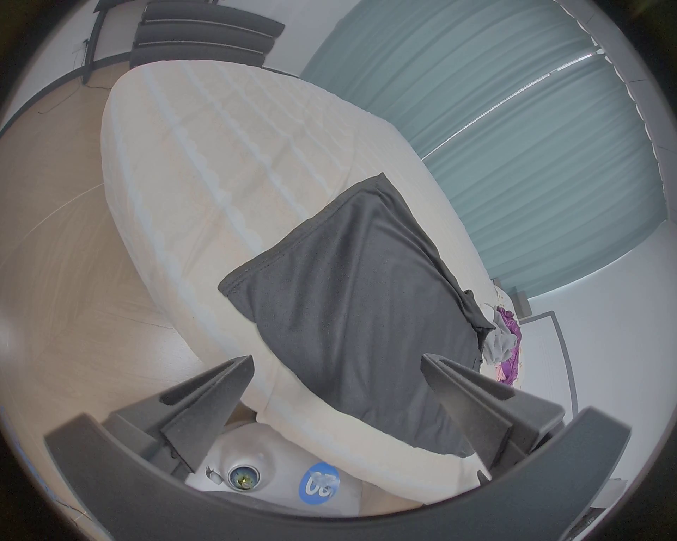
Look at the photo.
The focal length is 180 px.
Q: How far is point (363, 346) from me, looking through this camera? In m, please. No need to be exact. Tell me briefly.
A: The range from the camera to point (363, 346) is 0.19 metres.
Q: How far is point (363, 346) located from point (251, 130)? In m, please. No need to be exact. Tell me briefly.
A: Between point (363, 346) and point (251, 130), the distance is 0.32 metres.
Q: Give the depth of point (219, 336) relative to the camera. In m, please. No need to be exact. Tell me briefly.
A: The distance between the lens and point (219, 336) is 0.12 metres.
